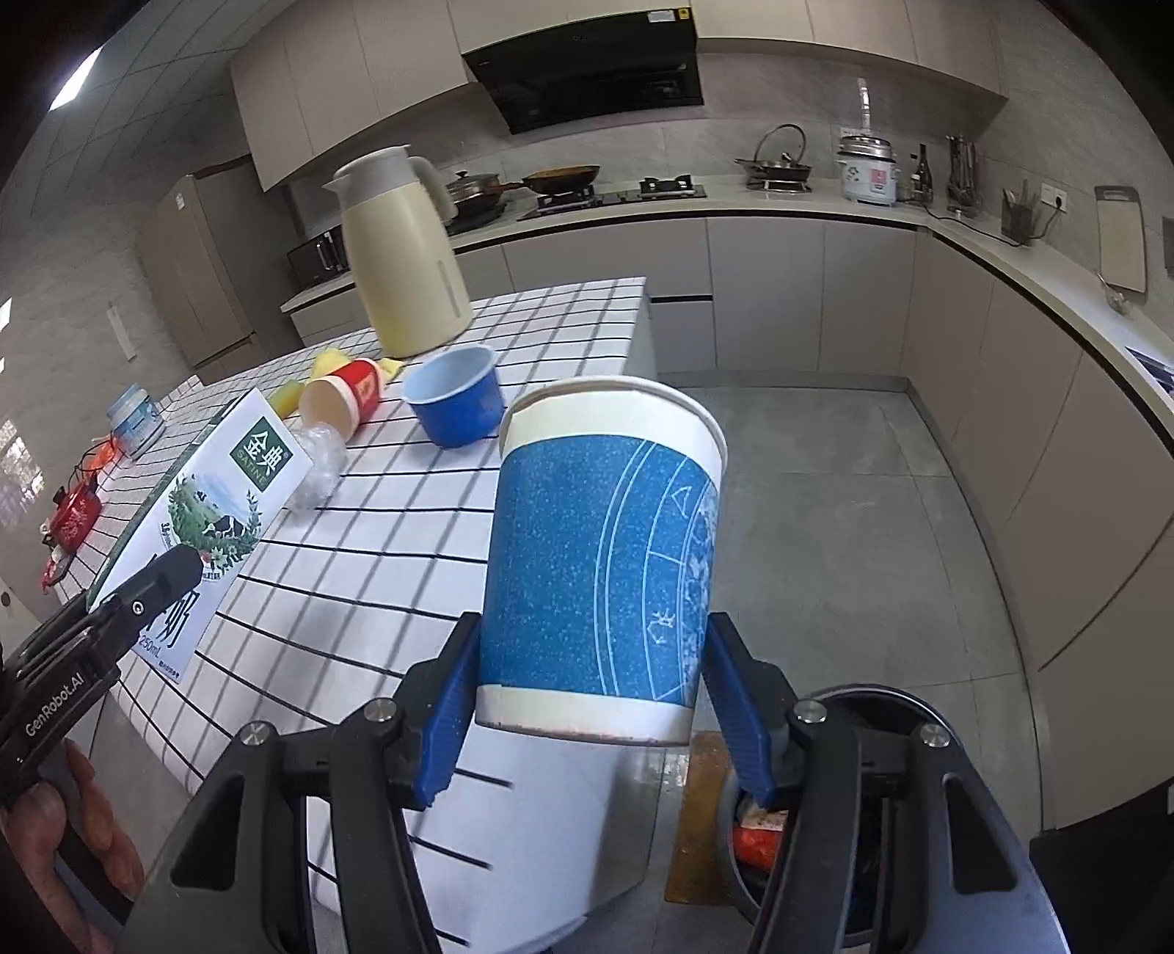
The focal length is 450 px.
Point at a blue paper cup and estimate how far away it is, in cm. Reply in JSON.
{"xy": [605, 514], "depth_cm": 8.8}
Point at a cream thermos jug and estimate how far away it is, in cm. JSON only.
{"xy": [393, 197], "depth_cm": 36.5}
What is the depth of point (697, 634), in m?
0.093
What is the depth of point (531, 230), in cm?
140.6
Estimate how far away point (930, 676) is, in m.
0.816
